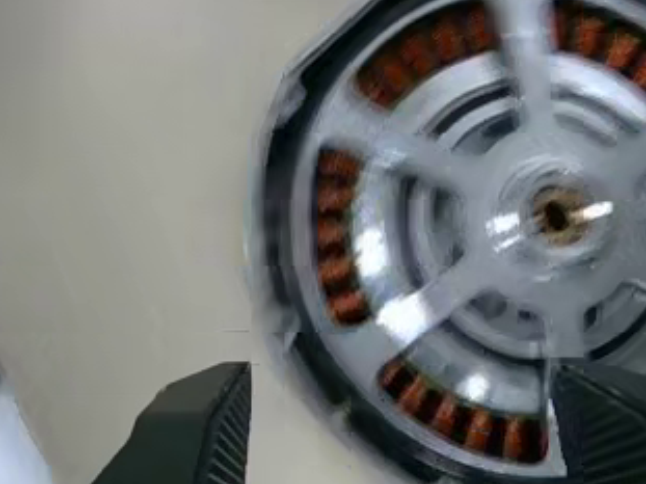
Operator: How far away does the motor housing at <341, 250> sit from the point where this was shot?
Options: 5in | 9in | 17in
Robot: 5in
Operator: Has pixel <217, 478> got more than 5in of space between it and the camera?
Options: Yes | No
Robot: No
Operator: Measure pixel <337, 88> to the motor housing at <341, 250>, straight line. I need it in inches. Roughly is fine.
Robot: 1in.
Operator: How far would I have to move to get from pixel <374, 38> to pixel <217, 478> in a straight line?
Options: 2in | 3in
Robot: 3in
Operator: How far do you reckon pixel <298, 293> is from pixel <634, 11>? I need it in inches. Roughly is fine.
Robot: 3in.
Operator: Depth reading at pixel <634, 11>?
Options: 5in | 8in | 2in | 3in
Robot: 5in
